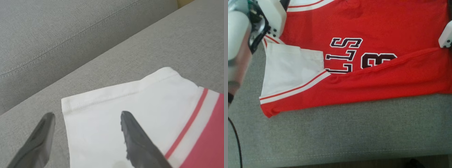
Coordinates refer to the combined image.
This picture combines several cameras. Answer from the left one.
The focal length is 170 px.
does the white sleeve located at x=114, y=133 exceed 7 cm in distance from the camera Yes.
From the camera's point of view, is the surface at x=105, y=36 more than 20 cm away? Yes.
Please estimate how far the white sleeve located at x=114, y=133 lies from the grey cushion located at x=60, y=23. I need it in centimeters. 29
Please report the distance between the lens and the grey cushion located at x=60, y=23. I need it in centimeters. 36
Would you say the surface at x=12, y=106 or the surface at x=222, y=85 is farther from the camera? surface at x=12, y=106
